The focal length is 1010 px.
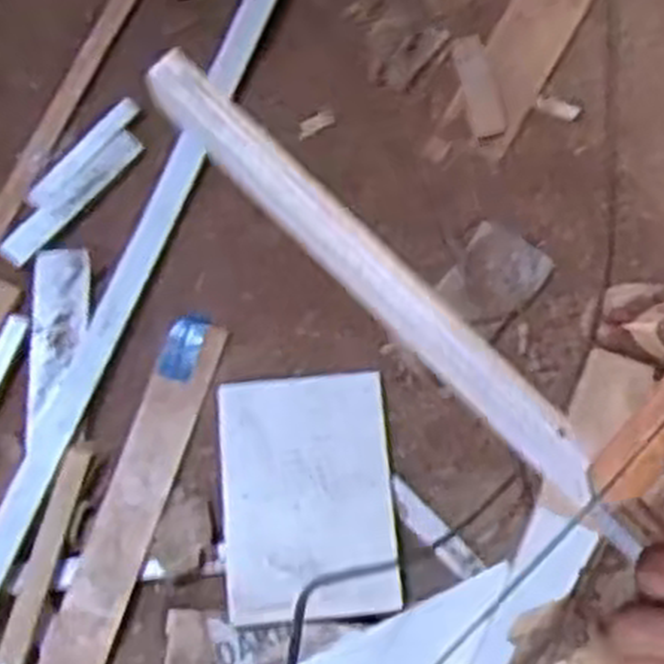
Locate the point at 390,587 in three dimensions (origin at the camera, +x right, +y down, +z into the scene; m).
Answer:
(0.067, 0.294, 1.154)

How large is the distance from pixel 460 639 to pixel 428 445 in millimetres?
230

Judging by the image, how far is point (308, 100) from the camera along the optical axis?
1.428 metres

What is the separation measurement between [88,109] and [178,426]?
0.461 m

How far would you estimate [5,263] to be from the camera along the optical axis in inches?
52.73

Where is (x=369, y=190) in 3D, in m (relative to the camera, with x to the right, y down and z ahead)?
(0.051, -0.191, 1.372)

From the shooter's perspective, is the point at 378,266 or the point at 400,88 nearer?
the point at 378,266

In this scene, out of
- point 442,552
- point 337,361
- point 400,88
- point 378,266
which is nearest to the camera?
point 378,266

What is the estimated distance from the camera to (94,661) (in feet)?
3.807

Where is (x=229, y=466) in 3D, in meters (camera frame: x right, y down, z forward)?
(-0.125, 0.163, 1.225)

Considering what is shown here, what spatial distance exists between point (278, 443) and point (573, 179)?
0.543 meters

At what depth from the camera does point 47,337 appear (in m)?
1.297

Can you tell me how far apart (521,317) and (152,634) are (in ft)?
1.974

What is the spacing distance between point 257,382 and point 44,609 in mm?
367

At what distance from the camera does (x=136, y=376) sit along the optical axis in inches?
51.11

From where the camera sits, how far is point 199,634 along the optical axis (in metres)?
1.163

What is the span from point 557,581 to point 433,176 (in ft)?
1.820

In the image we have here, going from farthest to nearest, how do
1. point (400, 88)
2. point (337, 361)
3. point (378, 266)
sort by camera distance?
point (400, 88) > point (337, 361) > point (378, 266)

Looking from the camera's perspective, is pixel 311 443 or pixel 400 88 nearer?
pixel 311 443

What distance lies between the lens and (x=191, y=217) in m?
1.351

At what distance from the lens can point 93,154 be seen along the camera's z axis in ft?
4.478

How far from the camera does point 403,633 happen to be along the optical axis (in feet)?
3.743

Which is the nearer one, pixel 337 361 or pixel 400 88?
pixel 337 361
